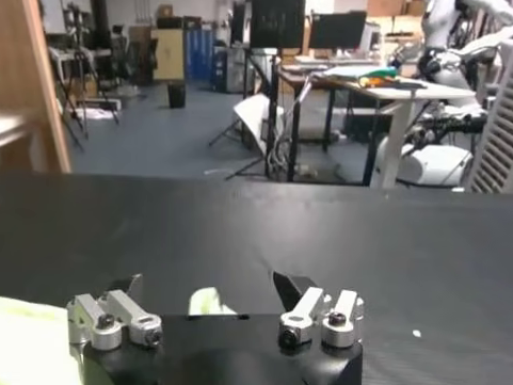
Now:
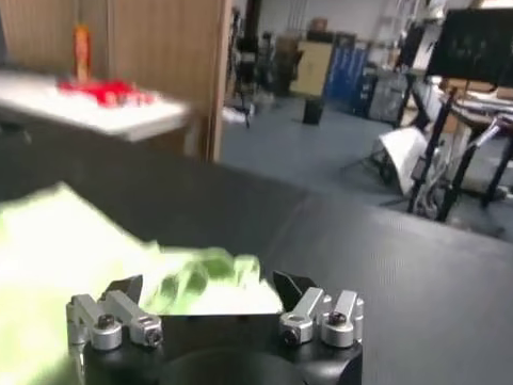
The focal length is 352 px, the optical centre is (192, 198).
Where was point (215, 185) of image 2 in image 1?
[31, 194]
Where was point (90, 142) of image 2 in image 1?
out of view
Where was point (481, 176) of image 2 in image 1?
[317, 125]
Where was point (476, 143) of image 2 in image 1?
[299, 99]
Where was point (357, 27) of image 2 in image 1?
[200, 9]
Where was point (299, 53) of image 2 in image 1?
[153, 41]
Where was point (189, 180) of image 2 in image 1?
[2, 197]
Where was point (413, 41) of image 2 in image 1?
[238, 18]
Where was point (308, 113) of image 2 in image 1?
[172, 98]
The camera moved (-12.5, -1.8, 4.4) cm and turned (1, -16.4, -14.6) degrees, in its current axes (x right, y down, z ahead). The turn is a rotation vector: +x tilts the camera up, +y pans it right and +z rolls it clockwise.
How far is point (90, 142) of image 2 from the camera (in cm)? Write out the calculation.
Match in image 1: out of view, so can't triangulate
Depth by eye ≈ 75.0 cm
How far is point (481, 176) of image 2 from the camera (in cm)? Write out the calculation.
Match in image 1: (317, 125)
Lens distortion: small
Without the rotation = (317, 125) rotated by (-1, 16.4, 14.6) degrees = (463, 173)
Parallax in x = 463 − 481 = -18 px
Pixels from centre = 463 − 192 = 271 px
Depth = (focal length × move right − pixels from centre × move ahead) ÷ parallax = (352 × (-12.5) − 271 × 4.4) ÷ (-18) = (-4400 − 1192.4) ÷ (-18) = -5592.4 ÷ (-18) = 310.7 cm
